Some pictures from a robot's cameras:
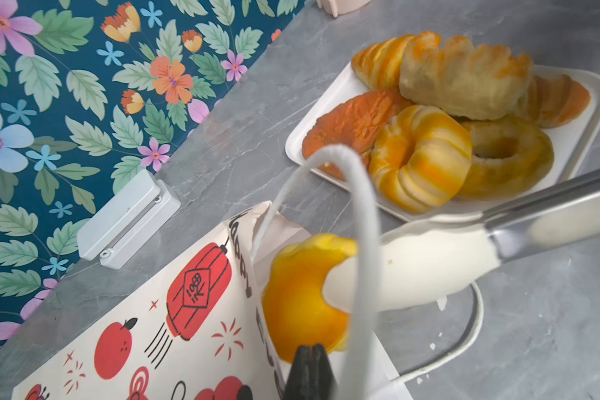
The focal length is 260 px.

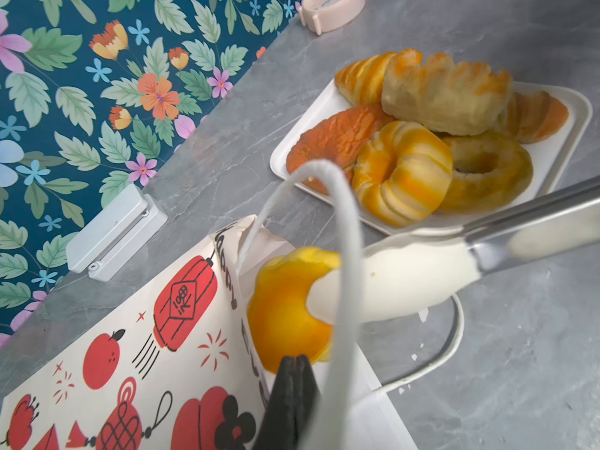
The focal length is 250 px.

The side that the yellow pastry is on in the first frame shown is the right.
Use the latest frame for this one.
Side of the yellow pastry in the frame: right.
